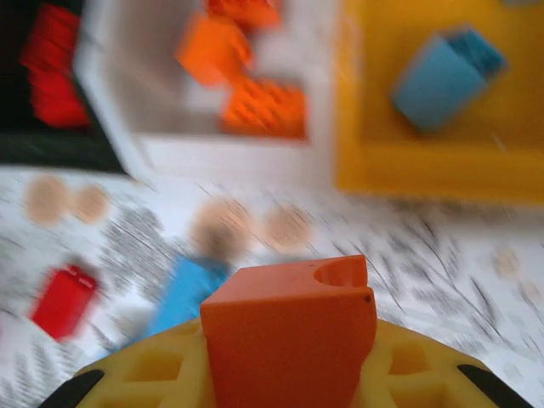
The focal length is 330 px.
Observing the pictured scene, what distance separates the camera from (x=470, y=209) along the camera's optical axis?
0.595ft

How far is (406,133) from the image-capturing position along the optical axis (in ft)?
0.627

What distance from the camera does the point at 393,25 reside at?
7.92 inches

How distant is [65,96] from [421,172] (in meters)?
0.213

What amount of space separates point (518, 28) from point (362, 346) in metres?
0.210

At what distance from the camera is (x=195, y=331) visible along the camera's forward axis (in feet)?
0.261

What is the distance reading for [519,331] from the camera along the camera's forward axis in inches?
6.62

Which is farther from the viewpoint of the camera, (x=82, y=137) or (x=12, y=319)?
(x=12, y=319)

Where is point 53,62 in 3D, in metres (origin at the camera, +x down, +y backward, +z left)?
(-0.100, -0.232, 0.156)

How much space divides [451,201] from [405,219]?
27 millimetres

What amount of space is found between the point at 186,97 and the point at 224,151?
7.9cm

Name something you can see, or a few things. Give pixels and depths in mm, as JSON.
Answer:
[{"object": "black bin", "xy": [51, 144], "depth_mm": 203}, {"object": "white bin", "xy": [213, 153], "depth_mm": 177}, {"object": "orange-yellow bin", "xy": [365, 162], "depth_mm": 155}, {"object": "orange lego", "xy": [289, 341], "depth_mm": 69}]

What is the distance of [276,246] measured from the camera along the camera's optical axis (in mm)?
204

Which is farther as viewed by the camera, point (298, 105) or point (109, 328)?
point (109, 328)

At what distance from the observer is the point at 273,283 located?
0.083m

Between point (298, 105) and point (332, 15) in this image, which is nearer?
point (332, 15)

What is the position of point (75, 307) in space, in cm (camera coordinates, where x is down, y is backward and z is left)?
(6.8, -21.6, 13.1)

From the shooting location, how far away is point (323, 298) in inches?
2.64
